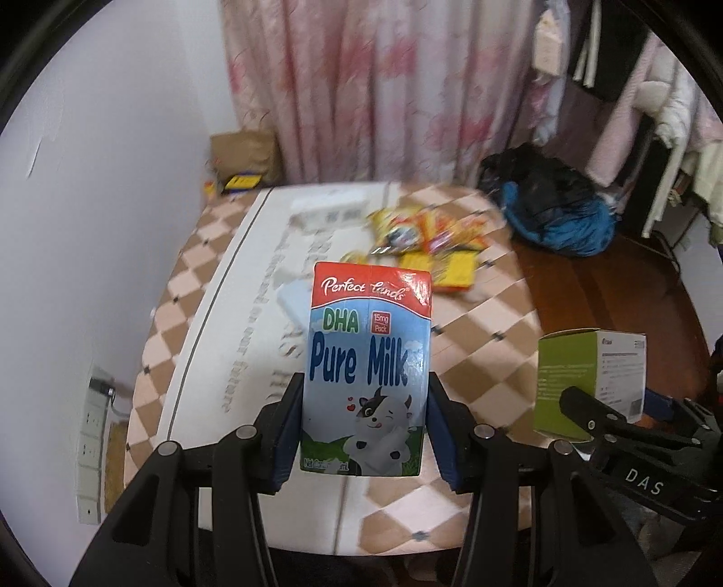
* **distance from camera to the spot at pixel <434, 116>:** 803 millimeters
* **est. distance the pale blue box located at <294, 300> to the spot at pixel <452, 260>:** 201 millimeters
* **estimated depth of the pale blue box located at <294, 300>:** 316 millimeters
* **the spot at pixel <293, 123> camera depth:** 732 millimeters
